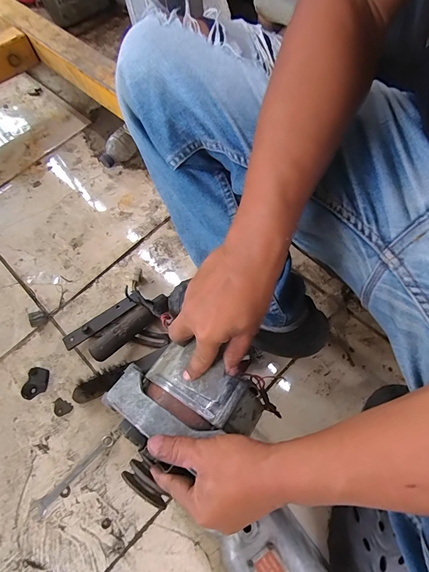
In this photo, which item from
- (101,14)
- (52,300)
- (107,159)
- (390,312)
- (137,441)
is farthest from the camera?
(101,14)

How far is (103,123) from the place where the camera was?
35.58 inches

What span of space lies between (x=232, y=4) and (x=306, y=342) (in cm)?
86.5

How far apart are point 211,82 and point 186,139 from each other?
5.8 centimetres

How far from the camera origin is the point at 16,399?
589 mm

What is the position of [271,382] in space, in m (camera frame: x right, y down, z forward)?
(0.099, 0.168, 0.573)

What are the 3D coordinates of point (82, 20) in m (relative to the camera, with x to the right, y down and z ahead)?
(-0.442, -0.889, 1.101)

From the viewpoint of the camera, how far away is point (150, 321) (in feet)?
2.010

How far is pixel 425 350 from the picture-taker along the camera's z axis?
0.926ft

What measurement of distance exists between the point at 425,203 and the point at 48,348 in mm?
639

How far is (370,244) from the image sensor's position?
311 mm

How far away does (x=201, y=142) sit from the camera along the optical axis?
0.352m

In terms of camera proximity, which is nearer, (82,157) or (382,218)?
(382,218)

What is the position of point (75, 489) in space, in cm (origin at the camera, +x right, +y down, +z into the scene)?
(-22.0, 32.1, 51.8)

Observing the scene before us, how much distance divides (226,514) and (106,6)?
1.473 metres

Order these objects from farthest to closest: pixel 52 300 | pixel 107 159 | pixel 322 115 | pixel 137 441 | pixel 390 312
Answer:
pixel 107 159, pixel 52 300, pixel 137 441, pixel 390 312, pixel 322 115

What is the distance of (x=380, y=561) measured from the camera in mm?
408

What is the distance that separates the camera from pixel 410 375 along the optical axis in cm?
30.1

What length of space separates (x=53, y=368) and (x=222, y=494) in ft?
1.503

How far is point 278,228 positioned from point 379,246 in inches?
4.29

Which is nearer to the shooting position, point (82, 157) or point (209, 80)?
point (209, 80)

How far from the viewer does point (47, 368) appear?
61.4cm

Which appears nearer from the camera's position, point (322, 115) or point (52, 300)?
point (322, 115)
